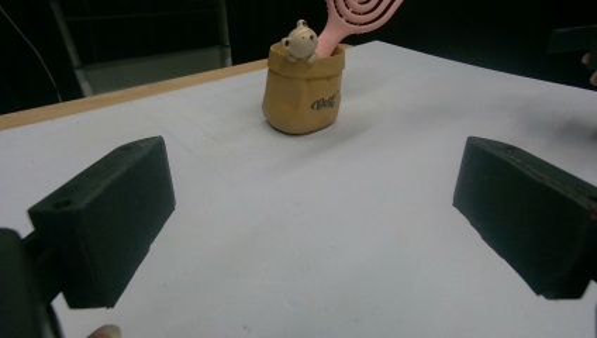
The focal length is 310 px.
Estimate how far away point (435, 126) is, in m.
0.350
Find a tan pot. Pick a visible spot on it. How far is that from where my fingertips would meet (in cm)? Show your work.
Where the fingertips would meet: pixel (312, 156), depth ≈ 10.8 cm
Tan pot: pixel (302, 97), depth ≈ 29.4 cm
Forward = object depth - fingertip depth = 29.4 - 10.8 = 18.6 cm
Right of the fingertips ≈ -0.2 cm
Down from the fingertips ≈ -6.4 cm
Total distance = sqrt(forward^2 + right^2 + down^2) = sqrt(18.6^2 + (-0.2)^2 + (-6.4)^2) = 19.7 cm
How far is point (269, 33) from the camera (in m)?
2.007
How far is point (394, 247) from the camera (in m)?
0.201
